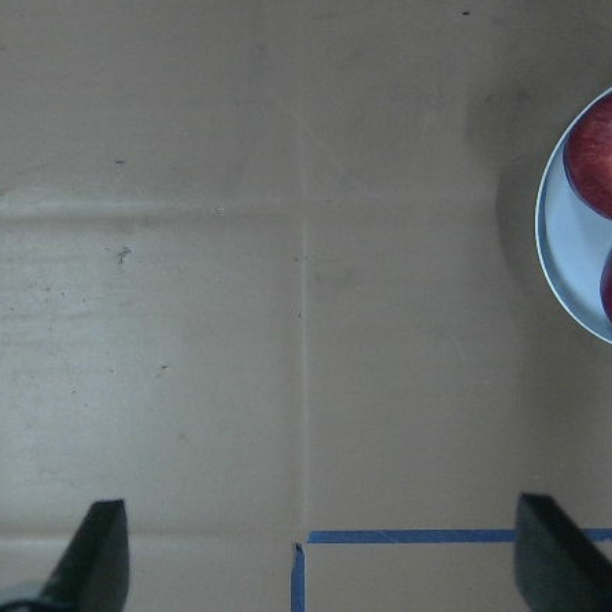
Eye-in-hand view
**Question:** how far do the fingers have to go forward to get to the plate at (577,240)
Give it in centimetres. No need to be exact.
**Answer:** 25 centimetres

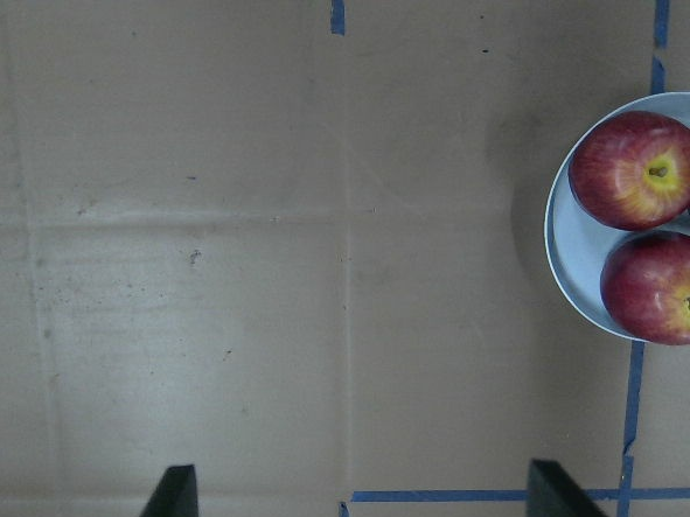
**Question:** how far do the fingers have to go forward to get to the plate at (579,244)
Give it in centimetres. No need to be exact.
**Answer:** 25 centimetres

